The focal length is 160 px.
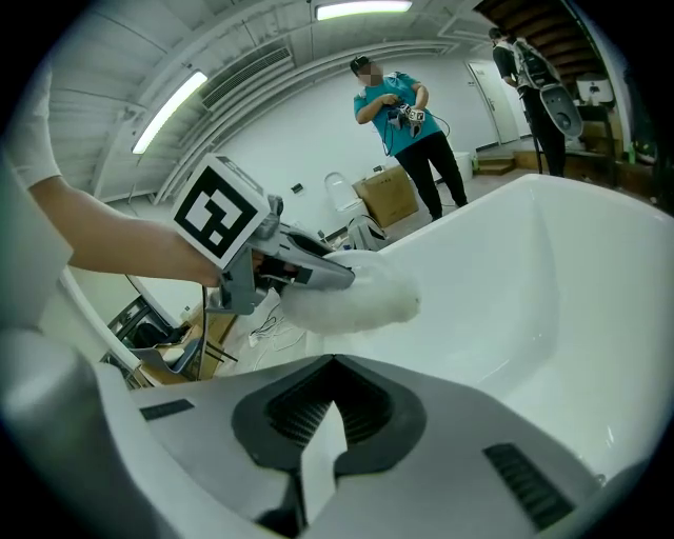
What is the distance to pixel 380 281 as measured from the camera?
0.19m

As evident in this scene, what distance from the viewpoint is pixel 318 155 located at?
6.542 feet

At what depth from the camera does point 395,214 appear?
1.83 metres

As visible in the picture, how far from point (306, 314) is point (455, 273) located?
0.31 metres

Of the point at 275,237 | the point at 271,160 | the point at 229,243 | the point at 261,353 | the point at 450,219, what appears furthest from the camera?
the point at 271,160

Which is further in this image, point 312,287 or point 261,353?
point 261,353

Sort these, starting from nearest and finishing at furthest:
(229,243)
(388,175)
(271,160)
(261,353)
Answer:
(229,243) < (261,353) < (388,175) < (271,160)

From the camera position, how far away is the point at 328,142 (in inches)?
75.40

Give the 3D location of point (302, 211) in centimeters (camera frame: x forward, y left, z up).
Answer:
(235.7, 54.1, 101.8)

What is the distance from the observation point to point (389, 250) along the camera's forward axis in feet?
0.98

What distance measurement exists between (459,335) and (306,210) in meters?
2.47

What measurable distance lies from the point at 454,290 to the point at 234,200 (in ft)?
1.30

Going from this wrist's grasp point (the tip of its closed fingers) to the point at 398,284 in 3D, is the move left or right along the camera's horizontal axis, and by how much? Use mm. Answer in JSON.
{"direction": "right", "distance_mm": 83}

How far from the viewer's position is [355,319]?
0.18m

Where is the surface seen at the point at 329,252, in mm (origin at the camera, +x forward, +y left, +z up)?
(212, 11, 32)

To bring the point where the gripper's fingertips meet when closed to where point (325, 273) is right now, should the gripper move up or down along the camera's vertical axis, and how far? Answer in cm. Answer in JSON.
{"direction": "up", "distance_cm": 5.6}

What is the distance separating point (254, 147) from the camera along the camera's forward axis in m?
1.83

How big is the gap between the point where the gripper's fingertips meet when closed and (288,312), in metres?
0.09

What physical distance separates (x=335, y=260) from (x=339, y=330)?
8.2cm

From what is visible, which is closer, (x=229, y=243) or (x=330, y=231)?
(x=229, y=243)

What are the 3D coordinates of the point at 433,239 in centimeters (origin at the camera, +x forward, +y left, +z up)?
(28.5, -19.1, 7.3)

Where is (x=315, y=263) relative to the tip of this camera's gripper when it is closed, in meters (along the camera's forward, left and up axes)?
(0.051, 0.015, 0.065)

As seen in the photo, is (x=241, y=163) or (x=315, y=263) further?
(x=241, y=163)

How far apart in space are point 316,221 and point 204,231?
2509mm

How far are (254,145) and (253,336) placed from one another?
2590mm

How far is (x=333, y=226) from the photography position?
2517 millimetres

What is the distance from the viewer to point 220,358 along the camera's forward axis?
53.55 inches
